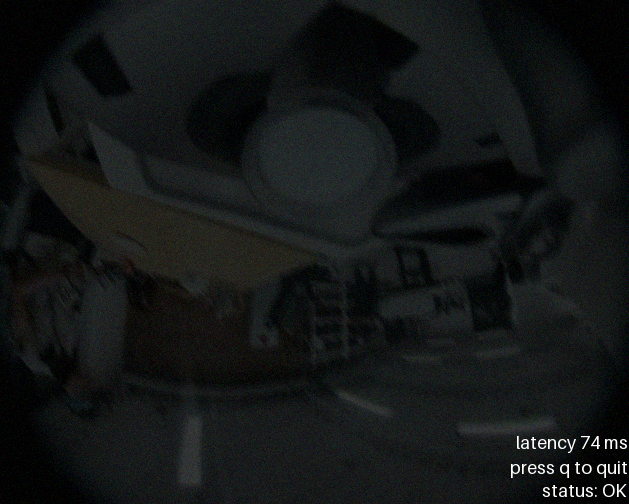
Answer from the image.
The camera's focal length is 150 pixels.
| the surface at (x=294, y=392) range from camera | 9.0 feet. |
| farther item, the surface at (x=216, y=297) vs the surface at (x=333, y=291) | The surface at (x=333, y=291). |
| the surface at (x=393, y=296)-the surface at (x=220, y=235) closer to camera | The surface at (x=220, y=235). |
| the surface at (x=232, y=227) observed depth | 1.0 feet. |
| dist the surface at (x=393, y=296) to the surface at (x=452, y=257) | 6.8 feet. |
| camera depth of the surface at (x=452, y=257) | 8.0 feet. |
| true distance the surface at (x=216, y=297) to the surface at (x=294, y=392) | 11.7 feet. |
